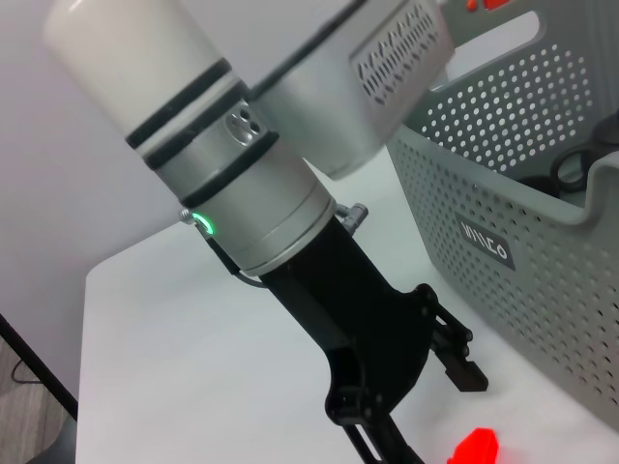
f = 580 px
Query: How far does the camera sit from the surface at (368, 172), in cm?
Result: It's roughly 70.8cm from the lens.
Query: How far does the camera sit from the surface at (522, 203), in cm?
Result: Estimated at 26.8cm.
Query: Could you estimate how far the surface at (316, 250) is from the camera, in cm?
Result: 27.1cm.
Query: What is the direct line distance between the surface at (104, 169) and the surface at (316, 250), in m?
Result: Estimated: 0.594m.
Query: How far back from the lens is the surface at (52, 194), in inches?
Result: 30.6in or so.
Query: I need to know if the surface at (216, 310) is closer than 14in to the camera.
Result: No
